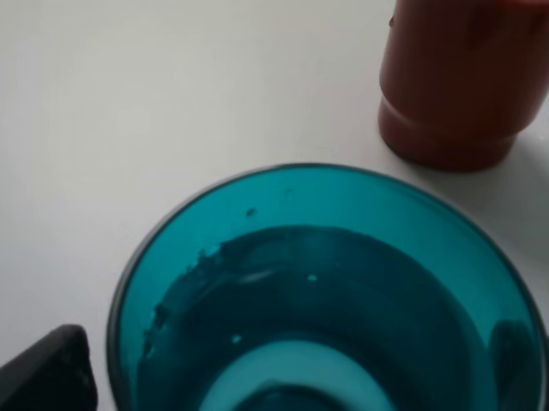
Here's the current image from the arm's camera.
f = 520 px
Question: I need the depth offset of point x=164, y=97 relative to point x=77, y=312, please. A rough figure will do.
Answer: 3 inches

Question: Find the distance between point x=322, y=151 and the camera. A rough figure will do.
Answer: 10 inches

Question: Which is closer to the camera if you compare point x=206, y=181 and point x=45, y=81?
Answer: point x=206, y=181

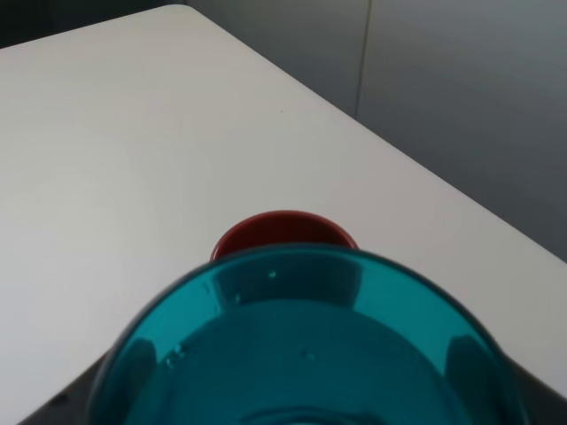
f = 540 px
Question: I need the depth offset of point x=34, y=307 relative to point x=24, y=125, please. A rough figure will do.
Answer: -5 inches

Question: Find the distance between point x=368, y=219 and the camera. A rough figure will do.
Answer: 16 inches

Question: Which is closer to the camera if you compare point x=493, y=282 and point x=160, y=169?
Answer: point x=493, y=282

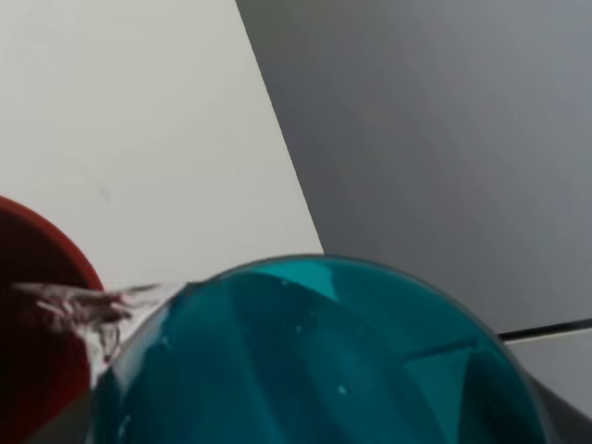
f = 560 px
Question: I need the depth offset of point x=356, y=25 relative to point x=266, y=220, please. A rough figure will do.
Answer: 6 inches

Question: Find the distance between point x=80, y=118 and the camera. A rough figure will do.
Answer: 10 inches

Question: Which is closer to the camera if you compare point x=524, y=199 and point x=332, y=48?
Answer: point x=524, y=199

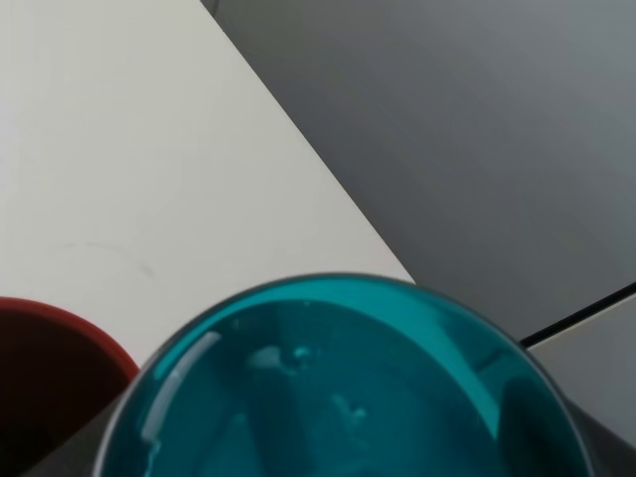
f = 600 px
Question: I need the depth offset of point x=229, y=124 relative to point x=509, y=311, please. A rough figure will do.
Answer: -5 inches

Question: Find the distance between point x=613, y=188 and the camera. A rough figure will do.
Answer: 15 inches

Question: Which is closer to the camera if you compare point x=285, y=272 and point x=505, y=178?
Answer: point x=285, y=272

